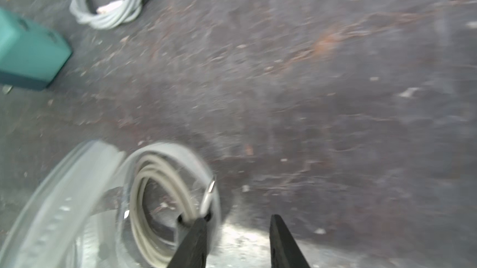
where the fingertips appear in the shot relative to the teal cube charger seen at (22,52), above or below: below
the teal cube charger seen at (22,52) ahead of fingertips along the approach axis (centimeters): 8
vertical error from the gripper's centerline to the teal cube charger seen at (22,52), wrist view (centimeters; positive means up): +7
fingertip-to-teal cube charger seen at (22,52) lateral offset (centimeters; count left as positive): +16
